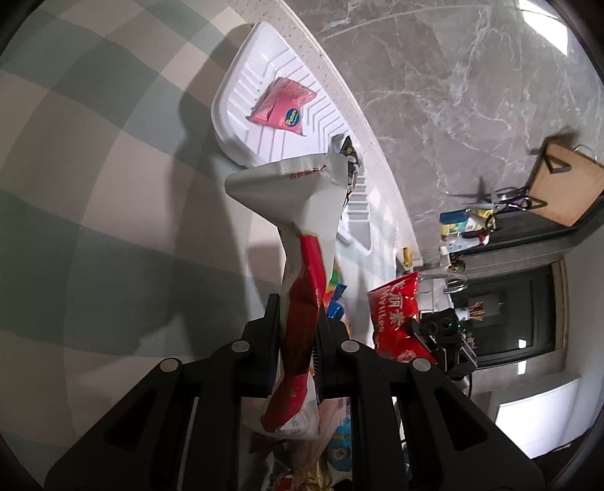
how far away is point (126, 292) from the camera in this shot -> 0.086 metres
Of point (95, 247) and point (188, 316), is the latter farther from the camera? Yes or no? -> Yes
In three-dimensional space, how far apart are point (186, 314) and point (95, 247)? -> 0.060 metres
